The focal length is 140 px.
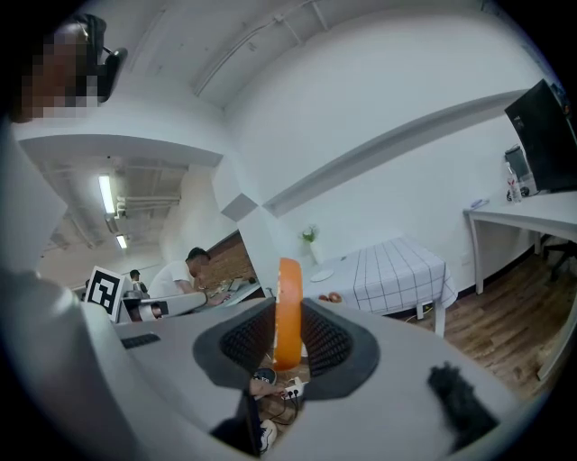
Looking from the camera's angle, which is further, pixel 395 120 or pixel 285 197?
pixel 285 197

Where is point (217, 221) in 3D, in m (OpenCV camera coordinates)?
(-0.986, -0.087, 1.736)

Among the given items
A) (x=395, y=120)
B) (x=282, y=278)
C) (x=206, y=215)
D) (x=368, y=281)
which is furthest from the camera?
(x=206, y=215)

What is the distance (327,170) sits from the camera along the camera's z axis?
104.0 centimetres

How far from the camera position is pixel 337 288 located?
607 mm

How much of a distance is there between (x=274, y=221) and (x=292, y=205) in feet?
0.804

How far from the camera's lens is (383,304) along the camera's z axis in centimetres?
48.3

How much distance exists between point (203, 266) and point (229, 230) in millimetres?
545

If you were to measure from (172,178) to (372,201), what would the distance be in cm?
334.7

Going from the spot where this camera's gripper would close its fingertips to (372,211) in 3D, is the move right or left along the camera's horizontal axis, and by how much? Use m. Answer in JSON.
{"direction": "right", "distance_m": 0.631}

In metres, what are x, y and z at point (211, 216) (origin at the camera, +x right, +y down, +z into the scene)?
(-1.132, -0.171, 1.807)

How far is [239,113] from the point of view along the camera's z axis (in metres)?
1.285

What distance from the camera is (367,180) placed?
907 mm

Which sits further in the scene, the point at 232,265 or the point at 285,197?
the point at 232,265

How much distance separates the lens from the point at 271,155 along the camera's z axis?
3.722 feet

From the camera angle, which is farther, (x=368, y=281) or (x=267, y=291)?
(x=267, y=291)

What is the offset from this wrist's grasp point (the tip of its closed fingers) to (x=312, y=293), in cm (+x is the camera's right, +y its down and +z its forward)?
(12.6, 29.1, 55.7)

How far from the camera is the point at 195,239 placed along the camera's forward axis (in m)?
2.194

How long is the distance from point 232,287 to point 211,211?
110.6cm

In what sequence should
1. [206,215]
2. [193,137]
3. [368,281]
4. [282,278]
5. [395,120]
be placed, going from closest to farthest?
1. [282,278]
2. [368,281]
3. [395,120]
4. [193,137]
5. [206,215]

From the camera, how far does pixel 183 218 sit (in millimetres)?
2400

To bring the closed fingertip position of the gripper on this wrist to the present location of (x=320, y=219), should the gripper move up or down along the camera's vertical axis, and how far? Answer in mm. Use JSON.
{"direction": "up", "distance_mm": 131}

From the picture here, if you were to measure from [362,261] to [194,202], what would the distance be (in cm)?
255.8

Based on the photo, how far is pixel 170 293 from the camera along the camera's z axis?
0.868 metres

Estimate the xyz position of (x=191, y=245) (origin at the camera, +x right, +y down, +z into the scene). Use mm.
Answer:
(-1919, 335, 2316)

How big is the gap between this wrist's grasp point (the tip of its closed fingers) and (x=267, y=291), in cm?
136.1

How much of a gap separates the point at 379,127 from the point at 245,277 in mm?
2123
